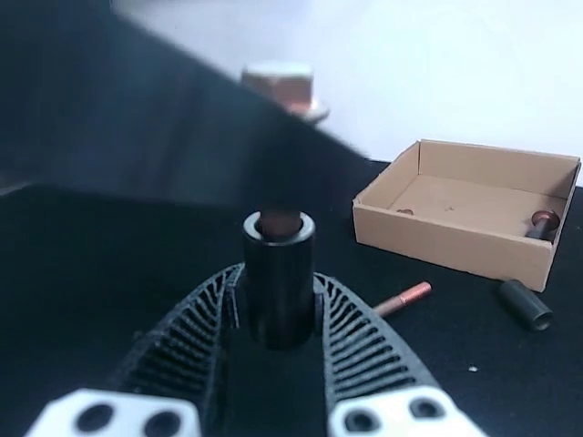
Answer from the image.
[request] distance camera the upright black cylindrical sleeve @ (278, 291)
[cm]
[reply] 11.2 centimetres.
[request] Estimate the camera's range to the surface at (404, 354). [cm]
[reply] 9.0 centimetres.
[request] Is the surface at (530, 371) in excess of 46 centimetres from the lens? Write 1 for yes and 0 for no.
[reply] 0
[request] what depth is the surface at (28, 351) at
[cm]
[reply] 31.8 centimetres.
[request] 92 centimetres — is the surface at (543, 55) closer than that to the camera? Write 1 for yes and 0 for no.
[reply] 1
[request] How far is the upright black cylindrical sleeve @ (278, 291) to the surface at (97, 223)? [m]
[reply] 0.446 metres.
